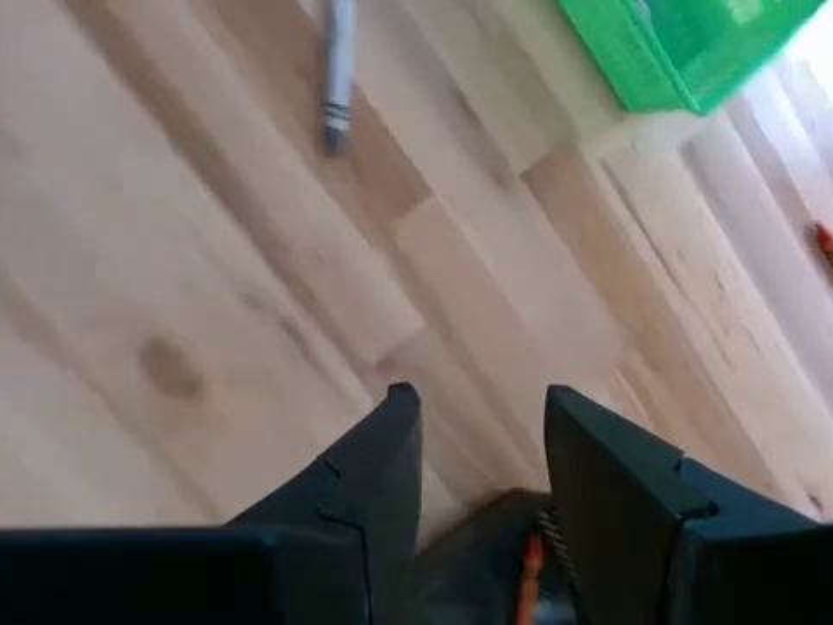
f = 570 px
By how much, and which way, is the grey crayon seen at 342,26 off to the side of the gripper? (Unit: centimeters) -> Left 5.8 cm.
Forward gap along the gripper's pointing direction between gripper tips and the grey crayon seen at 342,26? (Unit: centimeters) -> 20.7 cm.
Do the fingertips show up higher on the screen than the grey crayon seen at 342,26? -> No.
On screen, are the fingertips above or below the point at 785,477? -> Above.
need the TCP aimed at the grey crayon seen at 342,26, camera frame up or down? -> Up.
